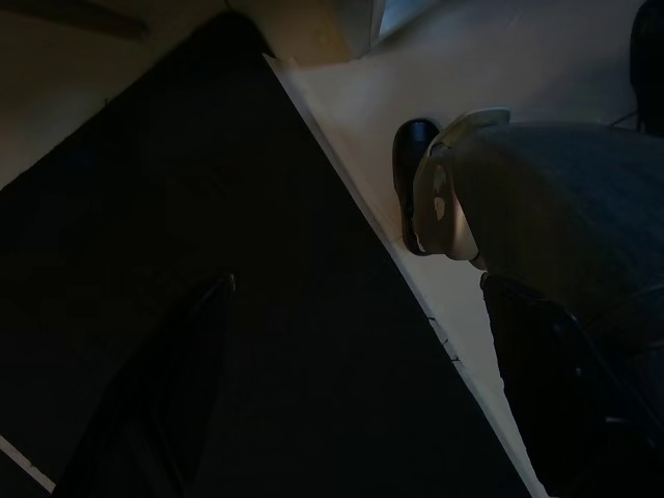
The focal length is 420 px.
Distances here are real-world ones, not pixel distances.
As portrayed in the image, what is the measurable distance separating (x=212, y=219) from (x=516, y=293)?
565 millimetres

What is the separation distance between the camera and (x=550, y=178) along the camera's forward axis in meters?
0.140

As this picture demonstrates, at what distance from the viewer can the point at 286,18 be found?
0.532 meters

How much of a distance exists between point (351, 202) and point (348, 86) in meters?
0.156

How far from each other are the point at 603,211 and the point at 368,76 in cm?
48.3

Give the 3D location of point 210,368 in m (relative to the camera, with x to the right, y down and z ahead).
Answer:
(-0.027, 0.026, 0.092)

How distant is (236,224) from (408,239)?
0.250m

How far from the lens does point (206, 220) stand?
1.999ft

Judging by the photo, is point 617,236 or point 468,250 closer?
point 617,236

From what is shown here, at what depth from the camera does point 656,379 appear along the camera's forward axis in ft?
0.288

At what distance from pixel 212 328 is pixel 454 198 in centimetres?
18.2

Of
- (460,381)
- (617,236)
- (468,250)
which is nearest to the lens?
(617,236)

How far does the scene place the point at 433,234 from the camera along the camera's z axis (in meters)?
0.303

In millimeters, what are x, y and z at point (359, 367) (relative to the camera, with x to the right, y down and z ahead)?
(43, 185, 646)

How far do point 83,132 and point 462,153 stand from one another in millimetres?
578

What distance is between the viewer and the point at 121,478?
0.202ft

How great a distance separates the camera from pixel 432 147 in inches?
11.79

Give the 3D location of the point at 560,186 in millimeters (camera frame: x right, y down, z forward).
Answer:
(75, -21, 134)

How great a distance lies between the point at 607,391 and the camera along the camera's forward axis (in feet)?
0.209

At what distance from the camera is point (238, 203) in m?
0.600

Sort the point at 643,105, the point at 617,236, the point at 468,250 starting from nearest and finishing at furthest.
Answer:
the point at 617,236, the point at 468,250, the point at 643,105

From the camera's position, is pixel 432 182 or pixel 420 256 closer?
pixel 432 182
